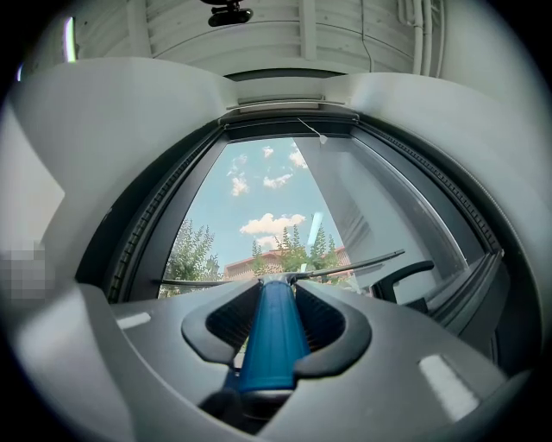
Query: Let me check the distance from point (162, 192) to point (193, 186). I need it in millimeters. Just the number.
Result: 104
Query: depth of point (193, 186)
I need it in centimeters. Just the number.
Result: 29
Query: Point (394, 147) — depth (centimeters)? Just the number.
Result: 34
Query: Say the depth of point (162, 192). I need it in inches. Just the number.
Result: 8
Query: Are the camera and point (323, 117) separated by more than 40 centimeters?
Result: Yes.
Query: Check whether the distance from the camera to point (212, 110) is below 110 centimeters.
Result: Yes.
